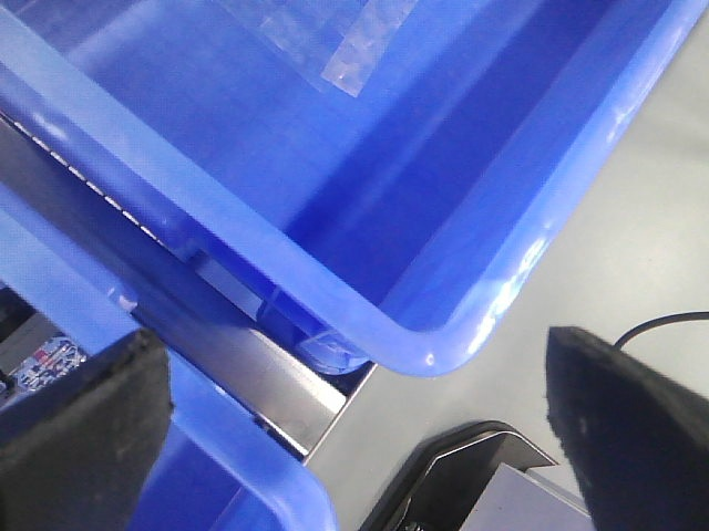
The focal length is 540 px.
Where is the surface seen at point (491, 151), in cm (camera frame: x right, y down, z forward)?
(10.0, -6.6, 39.9)

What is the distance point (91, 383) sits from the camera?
0.253ft

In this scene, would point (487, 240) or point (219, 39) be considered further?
point (219, 39)

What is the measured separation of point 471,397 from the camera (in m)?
1.095

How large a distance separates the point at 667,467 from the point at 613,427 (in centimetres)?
1.1

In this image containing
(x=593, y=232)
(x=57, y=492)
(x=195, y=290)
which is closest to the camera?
(x=57, y=492)

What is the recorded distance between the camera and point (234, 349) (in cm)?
31.0

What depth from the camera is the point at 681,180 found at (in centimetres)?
133.2

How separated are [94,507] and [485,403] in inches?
43.27

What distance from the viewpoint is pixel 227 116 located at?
0.366 metres

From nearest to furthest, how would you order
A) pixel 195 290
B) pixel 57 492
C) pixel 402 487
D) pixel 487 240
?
pixel 57 492
pixel 487 240
pixel 195 290
pixel 402 487

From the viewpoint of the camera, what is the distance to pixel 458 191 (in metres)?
0.386

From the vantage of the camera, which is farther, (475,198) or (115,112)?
(475,198)

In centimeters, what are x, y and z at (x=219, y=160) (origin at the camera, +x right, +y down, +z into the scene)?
(-8.9, -5.2, 35.6)

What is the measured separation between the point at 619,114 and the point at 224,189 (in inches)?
6.48

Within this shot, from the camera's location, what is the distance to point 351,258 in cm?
35.9

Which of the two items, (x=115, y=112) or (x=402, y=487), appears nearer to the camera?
(x=115, y=112)

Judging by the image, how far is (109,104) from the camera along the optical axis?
0.184 m

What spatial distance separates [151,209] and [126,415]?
4.85 inches

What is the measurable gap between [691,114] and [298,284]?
60.83 inches

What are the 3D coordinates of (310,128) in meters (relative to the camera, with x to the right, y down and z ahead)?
(-0.031, -0.078, 0.378)

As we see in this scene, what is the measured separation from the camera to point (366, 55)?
15.88 inches

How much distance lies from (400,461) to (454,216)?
31.08 inches
